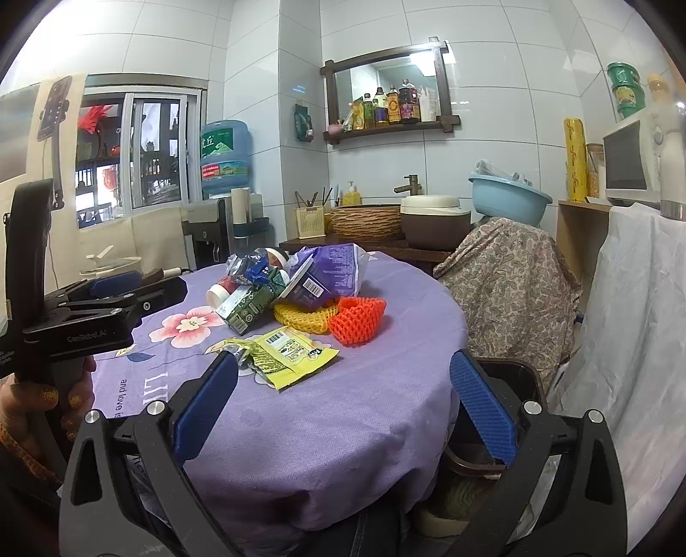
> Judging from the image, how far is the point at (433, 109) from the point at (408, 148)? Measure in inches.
Somewhere around 10.3 in.
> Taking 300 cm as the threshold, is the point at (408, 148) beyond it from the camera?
no
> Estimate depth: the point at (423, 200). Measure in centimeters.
The depth is 82.7 cm.
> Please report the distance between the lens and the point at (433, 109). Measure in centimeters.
Estimated at 103.9 cm.
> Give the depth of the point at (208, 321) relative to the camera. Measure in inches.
17.2 in.
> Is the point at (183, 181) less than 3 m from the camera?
yes
